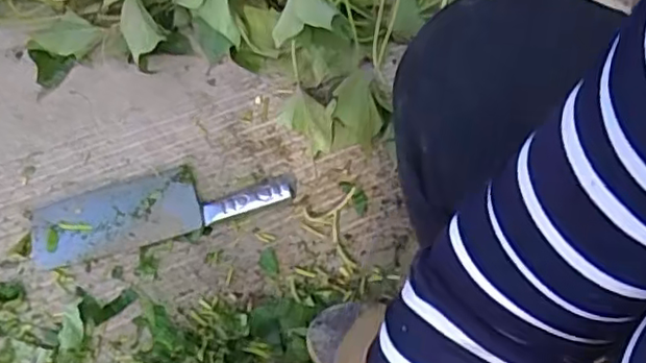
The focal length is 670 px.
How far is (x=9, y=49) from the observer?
0.91 metres

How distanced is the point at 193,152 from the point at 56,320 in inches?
10.12

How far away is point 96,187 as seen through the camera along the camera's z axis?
81.4 cm

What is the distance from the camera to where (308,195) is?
0.83 metres

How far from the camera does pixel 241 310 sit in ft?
2.44

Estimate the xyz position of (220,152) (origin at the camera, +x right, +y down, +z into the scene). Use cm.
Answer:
(-13.1, -3.7, 84.8)

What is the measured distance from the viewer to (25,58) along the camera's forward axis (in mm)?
893

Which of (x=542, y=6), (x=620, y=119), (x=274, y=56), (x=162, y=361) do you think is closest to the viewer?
(x=620, y=119)

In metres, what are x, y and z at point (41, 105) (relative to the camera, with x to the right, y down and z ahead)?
(-0.367, -0.098, 0.867)

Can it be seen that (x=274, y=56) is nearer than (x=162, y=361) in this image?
No

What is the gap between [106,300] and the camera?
74.7cm

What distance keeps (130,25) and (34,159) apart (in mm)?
206

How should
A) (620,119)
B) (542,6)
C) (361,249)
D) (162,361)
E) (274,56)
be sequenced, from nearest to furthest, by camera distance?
(620,119)
(542,6)
(162,361)
(361,249)
(274,56)

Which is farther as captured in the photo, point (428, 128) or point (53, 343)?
point (53, 343)

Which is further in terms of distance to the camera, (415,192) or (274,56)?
(274,56)

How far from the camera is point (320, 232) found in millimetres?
799

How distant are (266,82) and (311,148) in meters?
0.12

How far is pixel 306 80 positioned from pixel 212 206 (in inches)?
9.17

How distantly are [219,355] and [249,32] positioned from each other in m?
0.45

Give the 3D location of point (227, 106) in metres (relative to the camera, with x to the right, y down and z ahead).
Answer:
(-0.127, -0.099, 0.885)

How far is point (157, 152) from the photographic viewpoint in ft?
2.77

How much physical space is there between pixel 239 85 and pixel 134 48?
5.56 inches

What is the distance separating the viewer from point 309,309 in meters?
0.74
